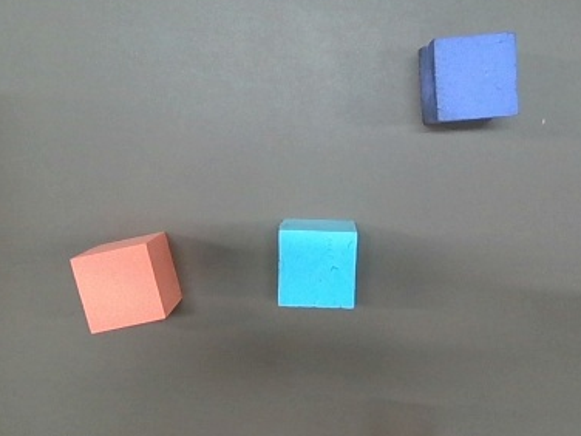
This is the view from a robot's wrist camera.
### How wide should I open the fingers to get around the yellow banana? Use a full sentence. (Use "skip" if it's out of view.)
skip

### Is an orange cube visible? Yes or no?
Yes

